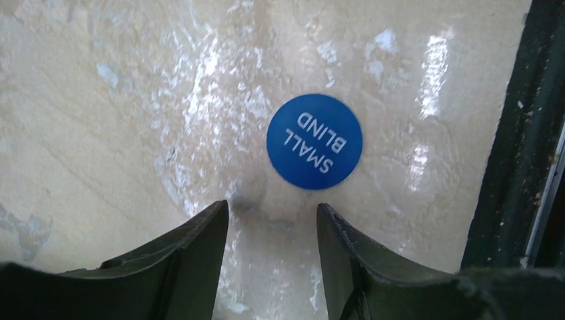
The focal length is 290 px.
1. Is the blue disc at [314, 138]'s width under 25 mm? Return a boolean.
False
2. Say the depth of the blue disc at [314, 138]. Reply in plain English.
The range from the camera to the blue disc at [314, 138] is 5.8 in.
